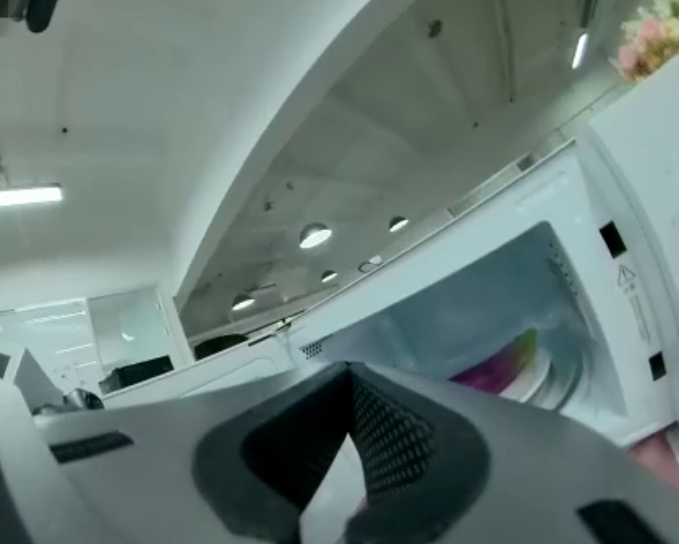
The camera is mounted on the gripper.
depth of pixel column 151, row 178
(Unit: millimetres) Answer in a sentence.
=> From where the picture was taken, pixel column 151, row 178 is about 2434 millimetres away.
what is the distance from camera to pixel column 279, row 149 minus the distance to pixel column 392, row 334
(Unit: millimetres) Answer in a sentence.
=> How much farther pixel column 279, row 149 is than pixel column 392, row 334 from the camera: 1085 millimetres.
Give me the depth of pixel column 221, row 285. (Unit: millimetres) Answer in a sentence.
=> The camera's distance to pixel column 221, row 285 comes out to 5216 millimetres.
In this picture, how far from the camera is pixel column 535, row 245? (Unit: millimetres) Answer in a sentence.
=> The image puts pixel column 535, row 245 at a depth of 317 millimetres.
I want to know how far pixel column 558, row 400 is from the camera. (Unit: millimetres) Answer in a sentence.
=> Along the camera's viewing axis, pixel column 558, row 400 is 181 millimetres out.
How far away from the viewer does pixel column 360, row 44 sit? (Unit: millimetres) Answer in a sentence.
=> Pixel column 360, row 44 is at a depth of 991 millimetres.
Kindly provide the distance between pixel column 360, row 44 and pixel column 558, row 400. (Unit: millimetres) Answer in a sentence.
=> The direct distance between pixel column 360, row 44 and pixel column 558, row 400 works out to 1578 millimetres.
